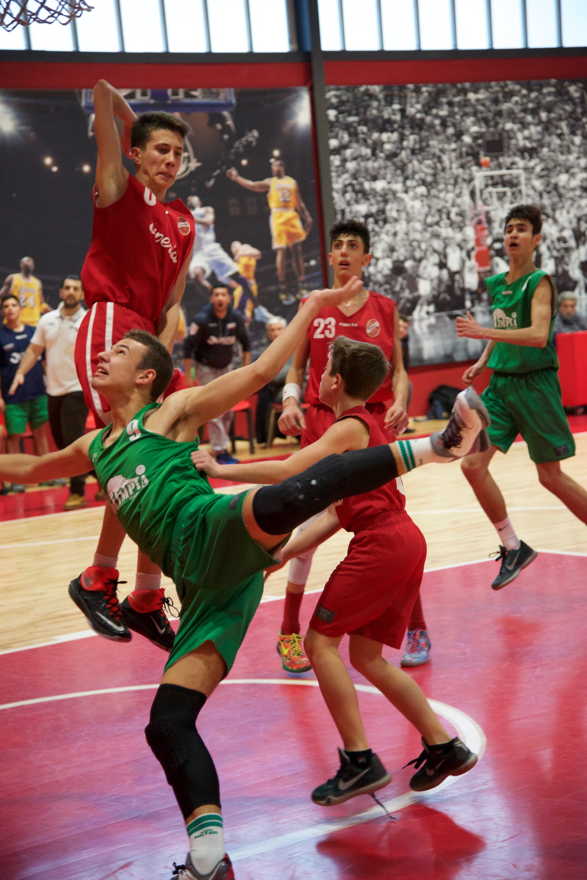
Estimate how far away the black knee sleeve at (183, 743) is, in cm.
608.0
